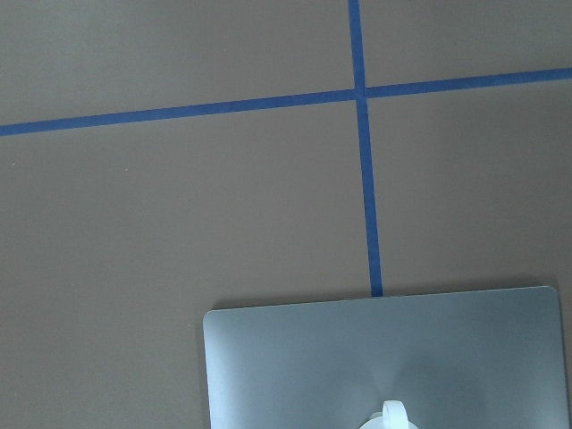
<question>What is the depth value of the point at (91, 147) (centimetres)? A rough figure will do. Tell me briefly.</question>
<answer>Looks like 39 cm.</answer>
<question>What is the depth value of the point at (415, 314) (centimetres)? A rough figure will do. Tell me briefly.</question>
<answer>Looks like 36 cm.</answer>
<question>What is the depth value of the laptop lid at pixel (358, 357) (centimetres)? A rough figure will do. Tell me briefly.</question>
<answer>Looks like 36 cm.</answer>
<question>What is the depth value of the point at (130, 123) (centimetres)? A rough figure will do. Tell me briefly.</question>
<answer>Looks like 38 cm.</answer>
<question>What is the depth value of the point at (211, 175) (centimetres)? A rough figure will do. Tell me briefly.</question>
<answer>Looks like 38 cm.</answer>
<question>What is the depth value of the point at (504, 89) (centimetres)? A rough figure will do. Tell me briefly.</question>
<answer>Looks like 36 cm.</answer>
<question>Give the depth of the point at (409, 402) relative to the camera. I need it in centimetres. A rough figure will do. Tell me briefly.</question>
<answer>Roughly 36 cm from the viewpoint.</answer>
